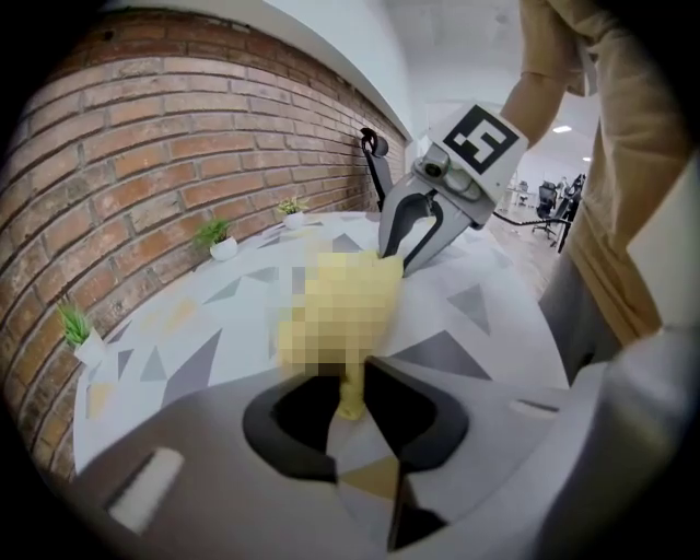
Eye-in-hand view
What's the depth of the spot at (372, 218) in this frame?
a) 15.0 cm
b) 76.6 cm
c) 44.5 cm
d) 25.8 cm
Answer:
c) 44.5 cm
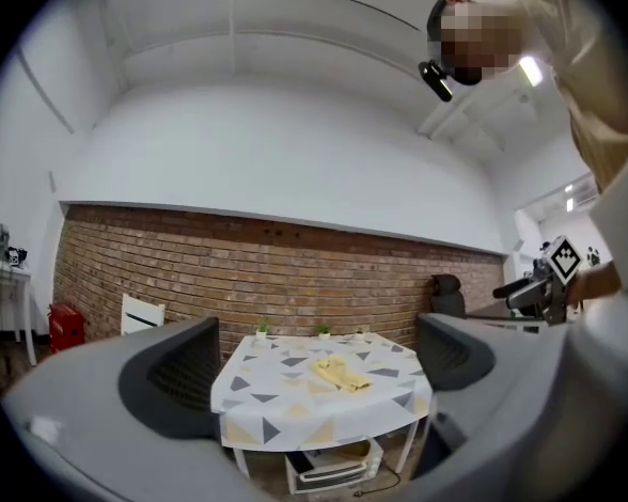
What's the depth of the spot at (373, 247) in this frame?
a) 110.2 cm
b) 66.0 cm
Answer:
a) 110.2 cm
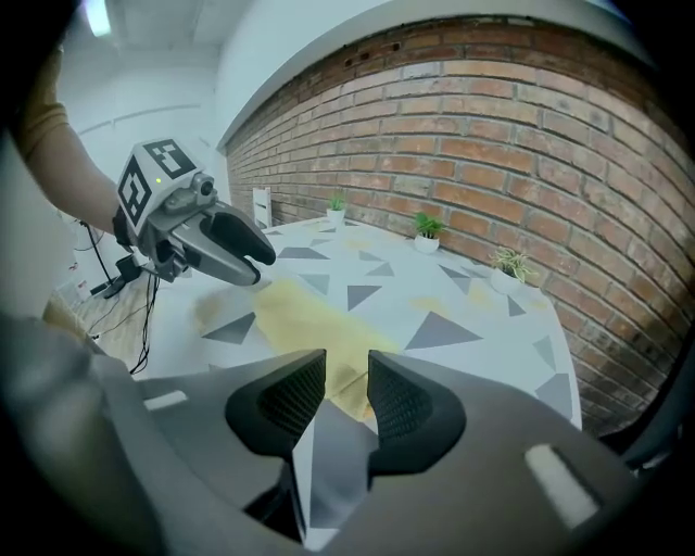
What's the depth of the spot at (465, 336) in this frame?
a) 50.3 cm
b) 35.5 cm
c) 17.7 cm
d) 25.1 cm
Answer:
c) 17.7 cm
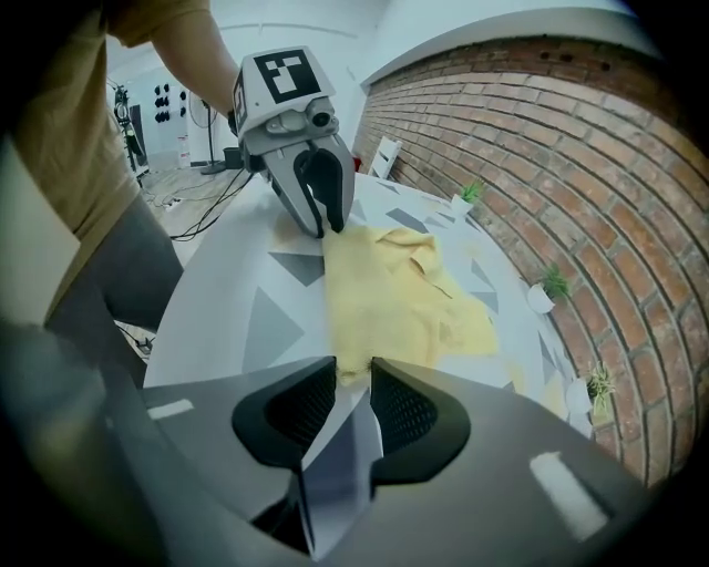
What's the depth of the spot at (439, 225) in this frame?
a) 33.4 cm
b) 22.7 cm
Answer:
a) 33.4 cm
